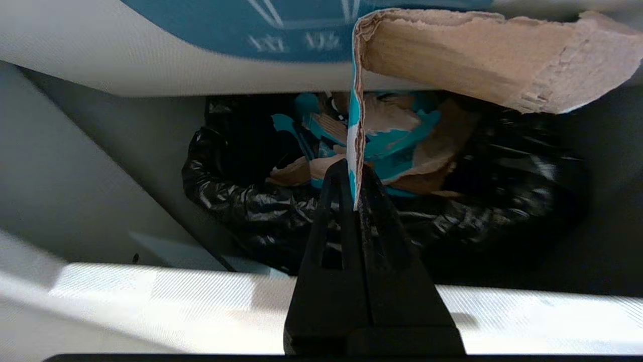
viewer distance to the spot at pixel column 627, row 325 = 13 cm
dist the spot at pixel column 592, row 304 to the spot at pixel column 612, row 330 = 1 cm
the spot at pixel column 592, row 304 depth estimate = 14 cm
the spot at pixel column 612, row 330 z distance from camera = 13 cm
